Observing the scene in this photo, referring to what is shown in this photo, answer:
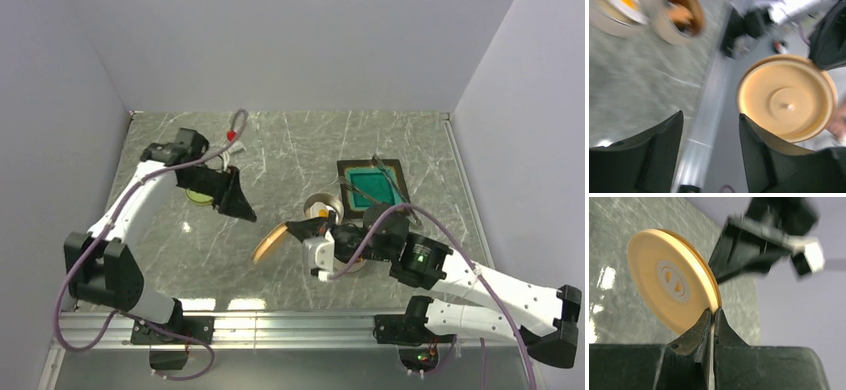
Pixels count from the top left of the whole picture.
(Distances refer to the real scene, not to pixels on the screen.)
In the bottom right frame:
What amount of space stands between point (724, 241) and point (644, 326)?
0.285 meters

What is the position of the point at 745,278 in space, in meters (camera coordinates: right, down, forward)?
(0.128, -0.072, 0.824)

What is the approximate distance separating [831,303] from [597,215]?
0.758 meters

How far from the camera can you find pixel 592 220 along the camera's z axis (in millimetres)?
388

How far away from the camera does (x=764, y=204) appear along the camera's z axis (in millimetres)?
262

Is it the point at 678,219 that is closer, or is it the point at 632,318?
the point at 632,318

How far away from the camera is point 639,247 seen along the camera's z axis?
16.3 cm

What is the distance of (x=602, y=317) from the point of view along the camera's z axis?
1.148 ft

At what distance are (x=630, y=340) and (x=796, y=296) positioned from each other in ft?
2.072

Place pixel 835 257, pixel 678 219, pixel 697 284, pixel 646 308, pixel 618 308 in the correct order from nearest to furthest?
pixel 697 284
pixel 618 308
pixel 646 308
pixel 678 219
pixel 835 257

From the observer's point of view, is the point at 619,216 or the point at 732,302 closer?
the point at 619,216

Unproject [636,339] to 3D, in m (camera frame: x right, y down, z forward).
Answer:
(-0.176, 0.099, 0.385)

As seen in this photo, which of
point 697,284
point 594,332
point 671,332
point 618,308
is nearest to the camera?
point 697,284

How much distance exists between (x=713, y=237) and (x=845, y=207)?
552mm

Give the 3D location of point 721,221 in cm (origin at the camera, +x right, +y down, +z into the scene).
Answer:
(1.8, -32.0, 78.9)

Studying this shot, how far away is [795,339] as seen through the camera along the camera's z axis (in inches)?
27.01

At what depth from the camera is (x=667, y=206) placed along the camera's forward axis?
1.890 feet

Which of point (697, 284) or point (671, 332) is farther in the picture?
point (671, 332)

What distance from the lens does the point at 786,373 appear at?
0.030 meters

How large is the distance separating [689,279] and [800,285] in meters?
0.700

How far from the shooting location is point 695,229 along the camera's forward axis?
651 millimetres

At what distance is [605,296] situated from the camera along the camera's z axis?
365 millimetres

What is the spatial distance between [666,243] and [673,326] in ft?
0.305
